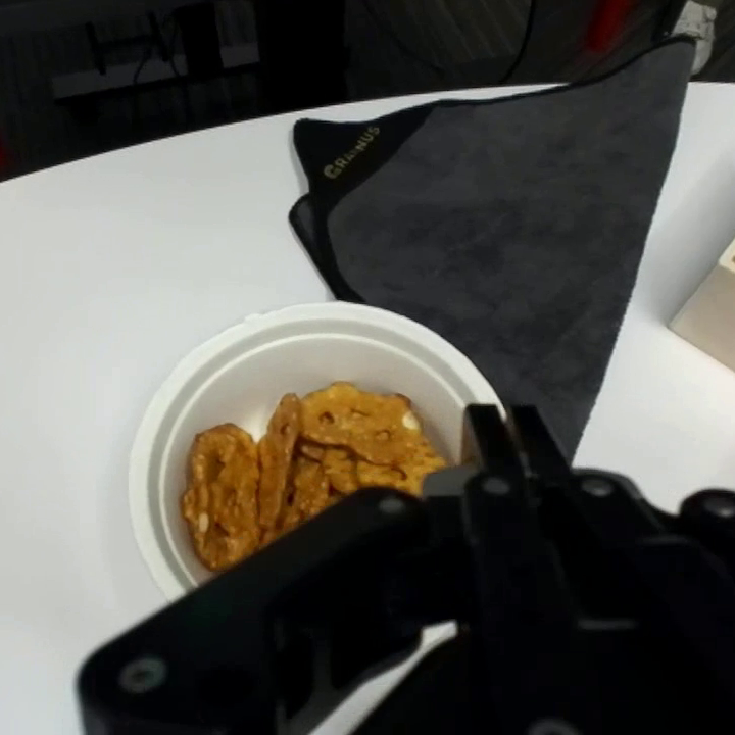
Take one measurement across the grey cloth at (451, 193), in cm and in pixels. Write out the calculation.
Physical size ≈ 20.8 cm
Opposite edges: (295, 147), (641, 250)
Size in the image = sqrt((641 - 295)^2 + (250 - 147)^2) = 361 px
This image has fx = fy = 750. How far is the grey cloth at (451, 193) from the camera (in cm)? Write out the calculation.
Depth = focal length * physical size / size in the image = 750 * 20.8 / 361 = 43.2 cm
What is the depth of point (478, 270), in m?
0.409
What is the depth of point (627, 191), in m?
0.432
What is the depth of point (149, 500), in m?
0.291
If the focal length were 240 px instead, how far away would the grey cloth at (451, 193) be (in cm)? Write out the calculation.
Depth = focal length * physical size / size in the image = 240 * 20.8 / 361 = 13.8 cm
